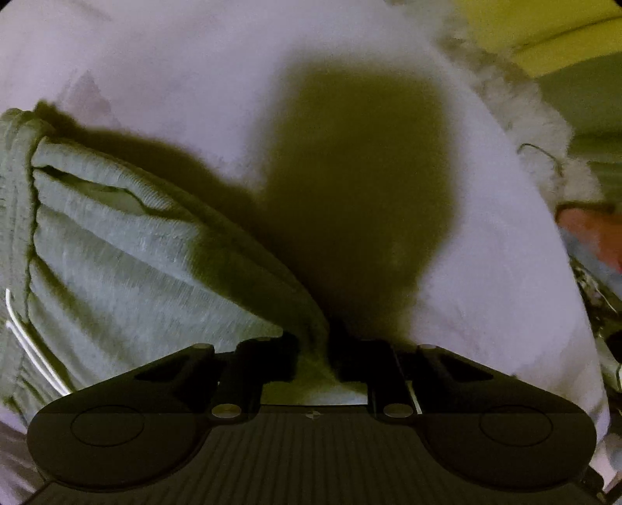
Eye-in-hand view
Now determine: the spot at pixel (x=264, y=104) or the spot at pixel (x=373, y=287), which is farther from the camera?
the spot at pixel (x=373, y=287)
Depth estimate for the spot at pixel (x=174, y=50), please.
13.4 cm
Does the gap between the lens and the spot at pixel (x=285, y=30) exceed 6 cm? (Y/N)
Y
Length of the straight line joining the spot at pixel (x=357, y=39) and the spot at pixel (x=373, y=287)?
16.7 cm
How much distance separates the camera from the spot at pixel (x=302, y=169)?
16.7 cm
